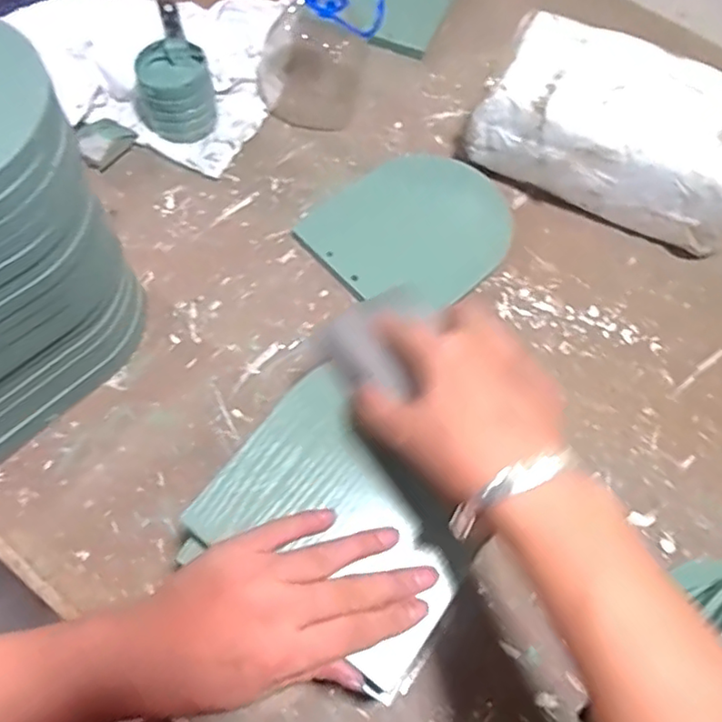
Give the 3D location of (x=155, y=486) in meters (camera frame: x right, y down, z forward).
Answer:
(-0.153, 0.093, 0.445)

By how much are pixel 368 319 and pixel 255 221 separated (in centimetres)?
23.1

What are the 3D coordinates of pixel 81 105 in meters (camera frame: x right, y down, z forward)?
(-0.264, -0.241, 0.568)

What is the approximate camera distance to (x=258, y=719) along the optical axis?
15.33 inches

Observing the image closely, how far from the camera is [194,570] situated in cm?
31.6

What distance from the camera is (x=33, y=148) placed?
0.294 metres

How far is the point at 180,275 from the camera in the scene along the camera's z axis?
525 millimetres

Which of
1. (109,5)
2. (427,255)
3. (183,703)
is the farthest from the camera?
(109,5)

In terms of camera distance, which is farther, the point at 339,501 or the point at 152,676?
the point at 339,501

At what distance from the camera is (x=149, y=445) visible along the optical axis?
458 millimetres

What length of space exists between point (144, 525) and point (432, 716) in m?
0.237

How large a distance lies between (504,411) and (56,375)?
32.0cm

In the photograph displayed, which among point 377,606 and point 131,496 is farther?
point 131,496

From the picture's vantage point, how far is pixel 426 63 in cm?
64.7

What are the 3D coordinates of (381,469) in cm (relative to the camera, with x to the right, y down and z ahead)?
(1.2, 6.4, 35.6)

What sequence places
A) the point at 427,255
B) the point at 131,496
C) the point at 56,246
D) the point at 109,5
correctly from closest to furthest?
the point at 56,246
the point at 131,496
the point at 427,255
the point at 109,5

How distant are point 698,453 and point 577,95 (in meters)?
0.307

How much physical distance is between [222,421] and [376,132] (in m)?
0.330

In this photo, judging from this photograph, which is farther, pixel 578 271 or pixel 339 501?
pixel 578 271

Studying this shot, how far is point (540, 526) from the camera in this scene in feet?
0.799

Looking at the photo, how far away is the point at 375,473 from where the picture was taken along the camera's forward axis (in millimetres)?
356

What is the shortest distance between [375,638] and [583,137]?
0.415 m

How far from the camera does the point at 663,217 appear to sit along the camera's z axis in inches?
20.75
